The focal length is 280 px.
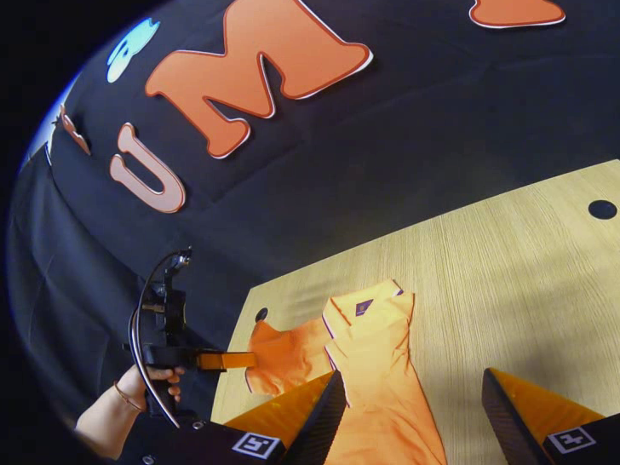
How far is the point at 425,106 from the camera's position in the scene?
37.3cm

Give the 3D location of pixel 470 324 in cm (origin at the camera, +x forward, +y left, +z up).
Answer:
(32.5, -22.7, -15.3)

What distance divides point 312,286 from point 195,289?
448 mm

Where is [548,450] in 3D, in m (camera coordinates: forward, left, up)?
(0.031, -0.064, -0.077)

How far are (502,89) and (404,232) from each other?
0.42 metres

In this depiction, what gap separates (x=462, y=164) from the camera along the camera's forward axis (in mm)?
446

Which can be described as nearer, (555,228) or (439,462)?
(439,462)

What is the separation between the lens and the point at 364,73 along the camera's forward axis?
353 millimetres

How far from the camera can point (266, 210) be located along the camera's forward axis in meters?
0.65

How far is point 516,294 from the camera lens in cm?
30.4

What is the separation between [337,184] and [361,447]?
0.54 m

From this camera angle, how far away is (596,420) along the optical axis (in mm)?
32

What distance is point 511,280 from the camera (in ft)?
1.07

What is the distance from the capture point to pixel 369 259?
0.62 metres

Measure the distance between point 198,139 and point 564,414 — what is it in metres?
0.65

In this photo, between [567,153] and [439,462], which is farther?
[567,153]

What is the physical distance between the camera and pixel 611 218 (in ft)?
0.81

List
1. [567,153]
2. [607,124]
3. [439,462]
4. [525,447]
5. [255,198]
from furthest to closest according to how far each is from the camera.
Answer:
[255,198], [567,153], [607,124], [439,462], [525,447]

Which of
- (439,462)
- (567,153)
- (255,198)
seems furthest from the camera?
(255,198)

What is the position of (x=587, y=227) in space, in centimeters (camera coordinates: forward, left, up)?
(27.7, -44.4, 2.7)

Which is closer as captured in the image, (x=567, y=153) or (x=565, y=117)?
(x=565, y=117)

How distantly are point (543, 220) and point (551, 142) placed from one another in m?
0.18

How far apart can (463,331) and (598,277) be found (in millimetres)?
231
